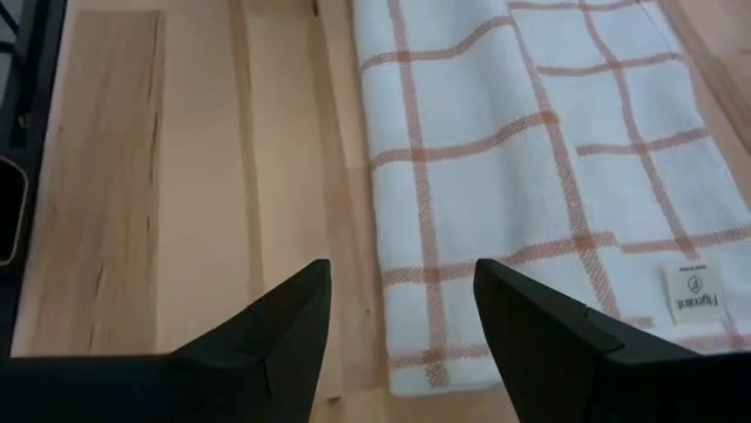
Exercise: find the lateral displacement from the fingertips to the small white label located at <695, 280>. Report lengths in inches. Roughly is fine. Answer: 6 inches to the right to line up with the small white label located at <695, 280>.
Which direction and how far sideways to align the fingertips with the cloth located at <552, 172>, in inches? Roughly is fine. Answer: Just about 3 inches to the right.
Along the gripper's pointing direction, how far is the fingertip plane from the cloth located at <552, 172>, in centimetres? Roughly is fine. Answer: 8 centimetres more.
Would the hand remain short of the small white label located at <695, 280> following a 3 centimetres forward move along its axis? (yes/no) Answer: Yes.
